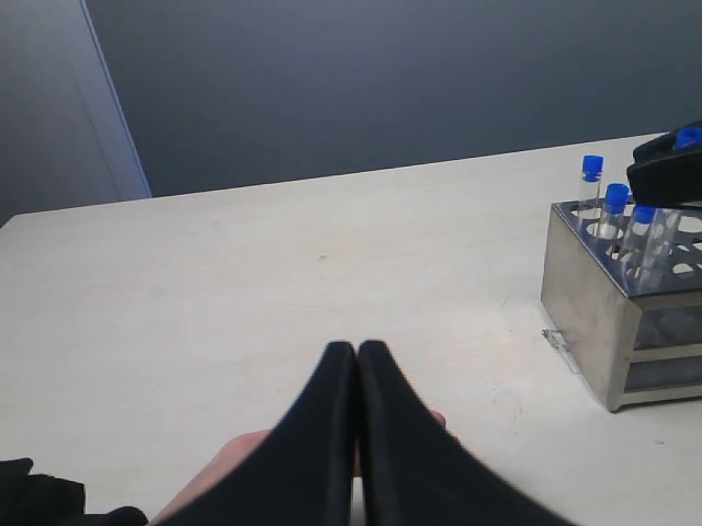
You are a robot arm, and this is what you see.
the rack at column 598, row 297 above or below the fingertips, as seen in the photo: above
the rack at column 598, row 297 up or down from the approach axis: down
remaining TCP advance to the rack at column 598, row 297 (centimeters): 21.0
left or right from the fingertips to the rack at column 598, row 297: right
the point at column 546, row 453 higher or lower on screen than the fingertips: lower
